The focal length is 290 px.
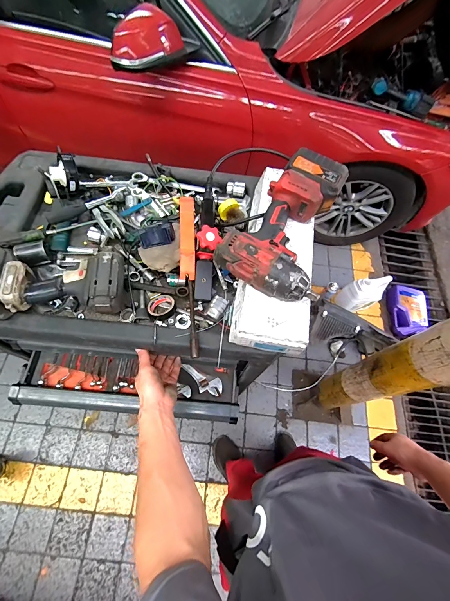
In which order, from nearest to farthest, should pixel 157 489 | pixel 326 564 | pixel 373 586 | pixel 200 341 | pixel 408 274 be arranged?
pixel 373 586
pixel 326 564
pixel 157 489
pixel 200 341
pixel 408 274

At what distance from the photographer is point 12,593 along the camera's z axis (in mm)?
1113

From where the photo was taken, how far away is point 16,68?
3.775 ft

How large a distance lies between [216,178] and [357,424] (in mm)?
1366

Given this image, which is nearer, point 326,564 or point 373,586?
point 373,586

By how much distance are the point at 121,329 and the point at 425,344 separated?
704 millimetres

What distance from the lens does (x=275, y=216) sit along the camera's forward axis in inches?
21.00

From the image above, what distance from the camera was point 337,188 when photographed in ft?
1.78

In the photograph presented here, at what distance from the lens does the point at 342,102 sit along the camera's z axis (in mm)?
1240

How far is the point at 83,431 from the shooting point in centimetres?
134.6

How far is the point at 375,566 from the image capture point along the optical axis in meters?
0.26

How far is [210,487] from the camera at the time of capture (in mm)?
1295

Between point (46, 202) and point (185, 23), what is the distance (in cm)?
91.1

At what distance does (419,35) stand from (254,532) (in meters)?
2.59

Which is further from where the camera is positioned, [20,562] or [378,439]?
[20,562]

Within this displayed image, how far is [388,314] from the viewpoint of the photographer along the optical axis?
1731 millimetres

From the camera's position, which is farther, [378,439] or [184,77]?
[184,77]

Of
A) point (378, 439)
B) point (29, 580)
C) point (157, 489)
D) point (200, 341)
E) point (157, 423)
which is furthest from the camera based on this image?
point (29, 580)

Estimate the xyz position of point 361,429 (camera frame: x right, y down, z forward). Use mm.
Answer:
(688, 649, 1443)

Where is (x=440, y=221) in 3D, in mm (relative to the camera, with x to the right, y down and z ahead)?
(1568, -578, 2090)

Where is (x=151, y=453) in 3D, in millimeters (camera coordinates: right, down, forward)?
(-118, 244, 458)

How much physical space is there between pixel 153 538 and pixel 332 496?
0.25 metres

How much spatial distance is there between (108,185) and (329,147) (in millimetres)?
1351
